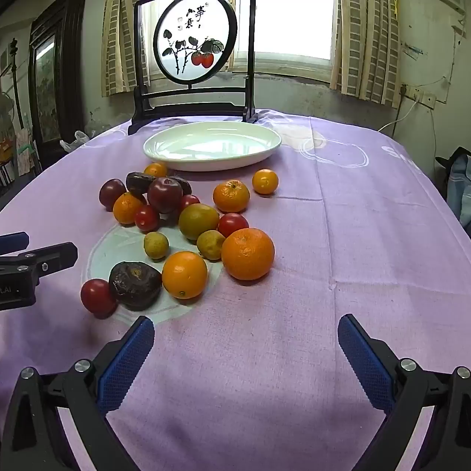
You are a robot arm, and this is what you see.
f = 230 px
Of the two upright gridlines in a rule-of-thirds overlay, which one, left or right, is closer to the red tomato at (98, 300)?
left

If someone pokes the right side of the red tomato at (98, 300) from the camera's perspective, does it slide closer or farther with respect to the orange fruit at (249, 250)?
farther

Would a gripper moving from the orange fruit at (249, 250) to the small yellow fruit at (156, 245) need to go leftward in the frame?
yes

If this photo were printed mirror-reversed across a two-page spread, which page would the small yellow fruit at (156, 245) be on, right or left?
right

